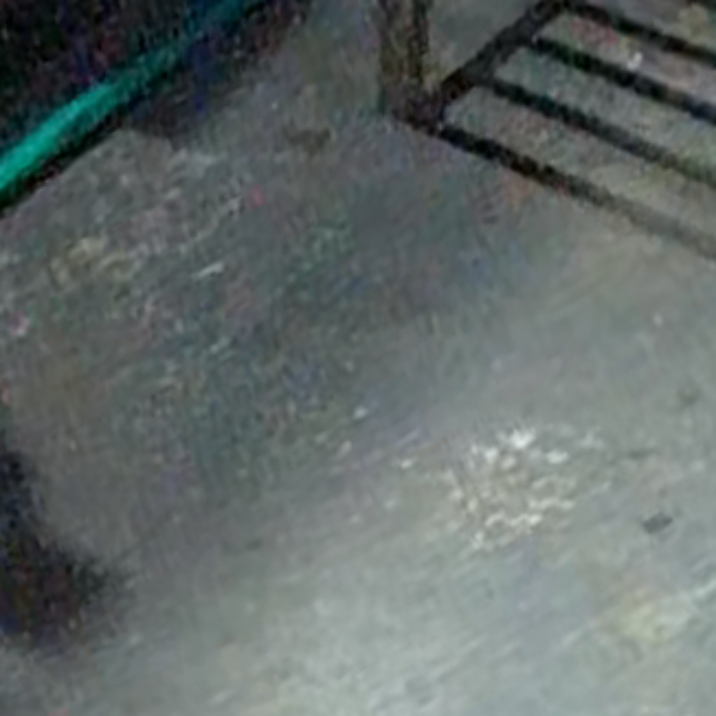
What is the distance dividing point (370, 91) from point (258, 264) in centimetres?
19.4

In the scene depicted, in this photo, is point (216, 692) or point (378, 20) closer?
point (216, 692)

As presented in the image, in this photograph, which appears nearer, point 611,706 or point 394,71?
point 611,706

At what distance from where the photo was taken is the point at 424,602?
2.689ft

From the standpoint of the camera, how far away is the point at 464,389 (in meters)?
0.93

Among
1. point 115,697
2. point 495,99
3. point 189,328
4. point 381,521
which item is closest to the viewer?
point 115,697

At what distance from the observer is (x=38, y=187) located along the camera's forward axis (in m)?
1.01

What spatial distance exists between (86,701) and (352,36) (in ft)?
1.87

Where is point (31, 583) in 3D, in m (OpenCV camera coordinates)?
(-0.171, 0.118, 0.823)

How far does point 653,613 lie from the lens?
81.9 centimetres

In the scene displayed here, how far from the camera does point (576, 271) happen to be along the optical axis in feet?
3.31

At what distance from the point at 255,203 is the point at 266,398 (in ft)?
0.57

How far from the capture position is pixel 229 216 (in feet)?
3.36

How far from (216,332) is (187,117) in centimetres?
20.2

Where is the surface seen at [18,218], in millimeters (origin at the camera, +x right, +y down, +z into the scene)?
(-214, -88, 990)

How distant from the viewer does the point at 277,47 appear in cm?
115.1

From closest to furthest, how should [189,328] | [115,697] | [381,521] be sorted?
[115,697]
[381,521]
[189,328]

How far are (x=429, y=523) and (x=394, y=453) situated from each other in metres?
0.05

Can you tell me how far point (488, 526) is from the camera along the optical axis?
857mm

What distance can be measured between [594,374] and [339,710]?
278 millimetres

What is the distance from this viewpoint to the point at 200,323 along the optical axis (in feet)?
3.14

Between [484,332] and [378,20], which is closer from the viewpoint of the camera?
[484,332]

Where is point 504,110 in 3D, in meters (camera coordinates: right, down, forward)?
(0.101, -0.171, 1.099)
